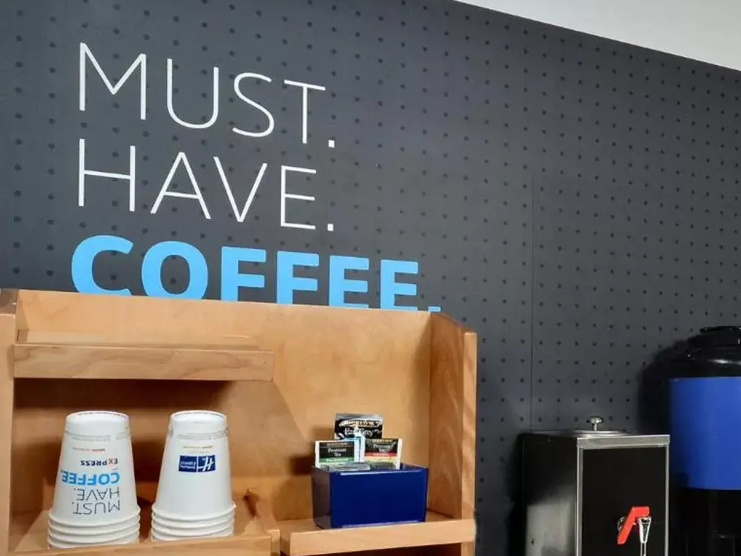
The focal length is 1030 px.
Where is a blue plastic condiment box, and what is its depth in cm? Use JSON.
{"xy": [369, 496], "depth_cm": 130.6}
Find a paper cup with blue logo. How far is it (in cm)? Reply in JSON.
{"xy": [95, 475], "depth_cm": 113.9}
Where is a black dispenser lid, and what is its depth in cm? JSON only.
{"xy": [732, 353], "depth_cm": 160.7}
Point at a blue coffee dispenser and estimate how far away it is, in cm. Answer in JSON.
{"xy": [737, 507], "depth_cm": 156.8}
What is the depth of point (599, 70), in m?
1.76
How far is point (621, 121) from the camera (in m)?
1.78
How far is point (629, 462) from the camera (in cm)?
149.8
